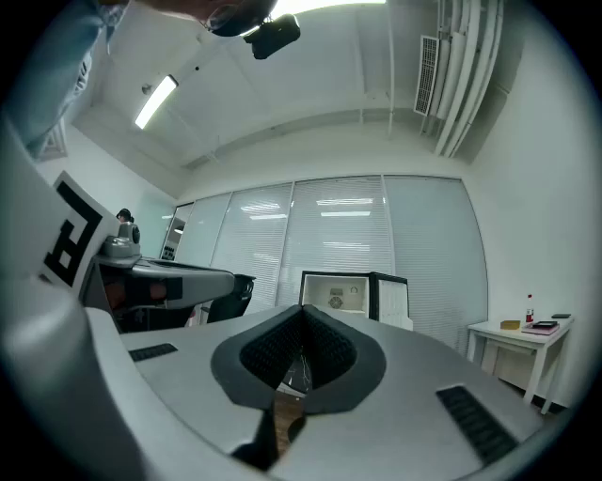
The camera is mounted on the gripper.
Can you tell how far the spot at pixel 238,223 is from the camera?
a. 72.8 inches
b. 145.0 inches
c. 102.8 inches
a.
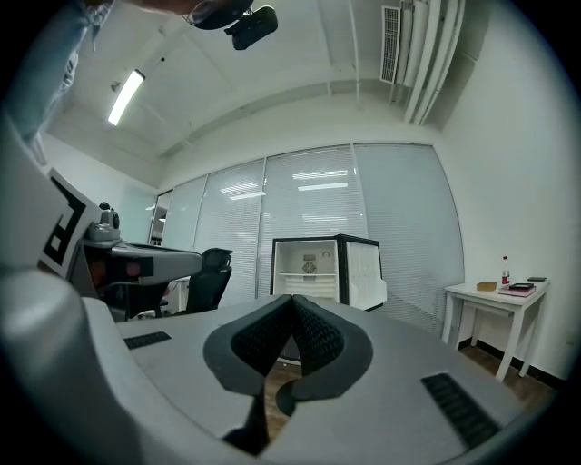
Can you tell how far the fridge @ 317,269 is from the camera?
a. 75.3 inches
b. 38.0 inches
b.
